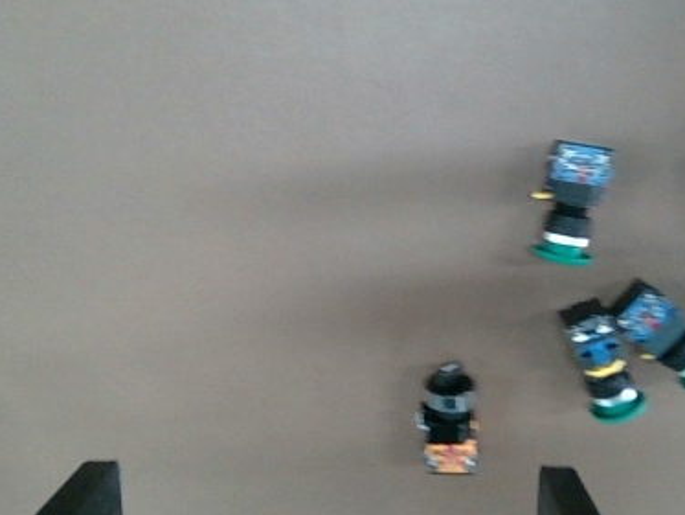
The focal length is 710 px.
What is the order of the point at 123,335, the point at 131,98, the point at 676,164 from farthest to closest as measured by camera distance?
the point at 123,335
the point at 131,98
the point at 676,164

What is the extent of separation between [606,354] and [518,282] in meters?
0.07

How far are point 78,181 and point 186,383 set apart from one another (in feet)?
0.55

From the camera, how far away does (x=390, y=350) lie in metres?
0.51

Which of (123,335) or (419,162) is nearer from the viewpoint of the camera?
(419,162)

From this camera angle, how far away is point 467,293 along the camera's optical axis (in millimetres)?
495

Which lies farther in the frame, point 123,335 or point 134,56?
point 123,335

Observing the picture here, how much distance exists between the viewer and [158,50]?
47.6cm

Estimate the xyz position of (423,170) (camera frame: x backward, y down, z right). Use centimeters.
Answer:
(-47.6, -5.9, 5.5)

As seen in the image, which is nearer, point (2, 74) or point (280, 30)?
point (280, 30)

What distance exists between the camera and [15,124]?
0.50 metres

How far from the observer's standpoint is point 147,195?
1.654 ft

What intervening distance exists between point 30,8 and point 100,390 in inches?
10.94

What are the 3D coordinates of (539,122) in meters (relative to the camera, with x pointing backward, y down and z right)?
(-0.457, -0.089, 0.129)

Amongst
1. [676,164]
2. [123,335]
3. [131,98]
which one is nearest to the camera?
[676,164]

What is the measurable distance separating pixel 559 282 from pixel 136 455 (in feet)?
1.13

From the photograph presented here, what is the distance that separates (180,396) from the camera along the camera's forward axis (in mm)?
544

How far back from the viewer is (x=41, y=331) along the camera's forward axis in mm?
544

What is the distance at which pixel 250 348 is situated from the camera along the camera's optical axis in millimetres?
527

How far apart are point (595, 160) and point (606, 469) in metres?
0.24

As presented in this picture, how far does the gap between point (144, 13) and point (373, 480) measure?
1.220ft

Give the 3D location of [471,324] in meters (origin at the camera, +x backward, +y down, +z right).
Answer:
(-0.501, 0.047, 0.091)

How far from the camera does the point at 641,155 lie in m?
0.46
